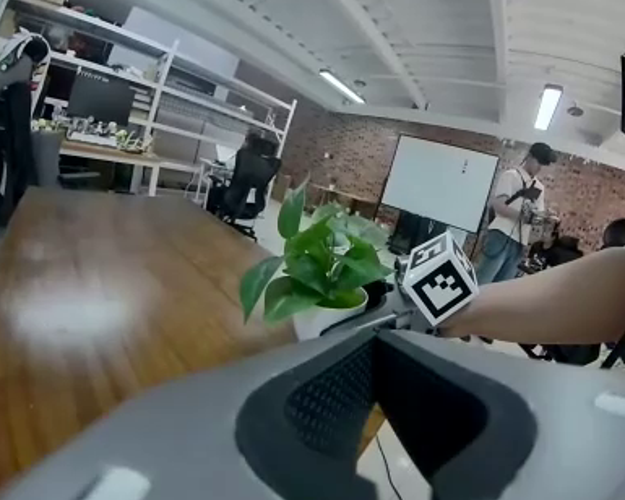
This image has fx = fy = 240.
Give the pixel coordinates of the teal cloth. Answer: Not in this picture
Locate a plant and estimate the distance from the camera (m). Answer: [322, 258], 0.29 m
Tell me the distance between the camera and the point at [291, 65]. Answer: About 3.57 m
